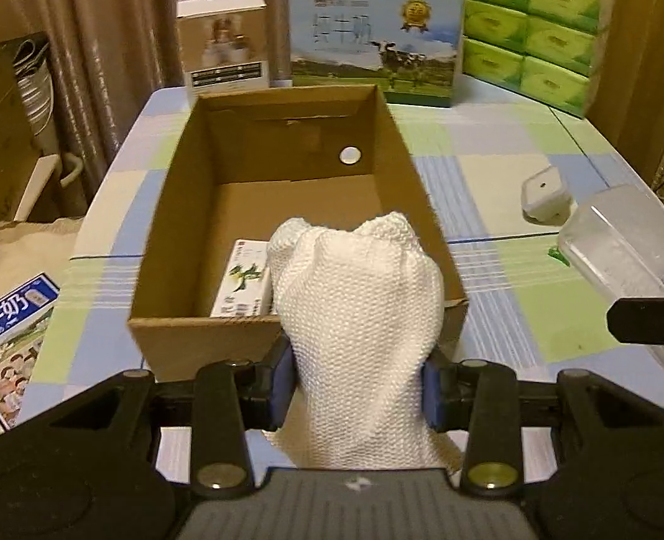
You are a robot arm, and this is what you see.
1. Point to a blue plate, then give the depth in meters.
not in frame
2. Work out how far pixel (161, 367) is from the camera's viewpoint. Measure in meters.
0.293
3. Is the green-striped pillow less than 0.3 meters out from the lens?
no green-striped pillow in view
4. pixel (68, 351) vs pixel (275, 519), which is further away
pixel (68, 351)
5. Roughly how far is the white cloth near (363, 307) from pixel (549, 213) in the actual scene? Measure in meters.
0.461
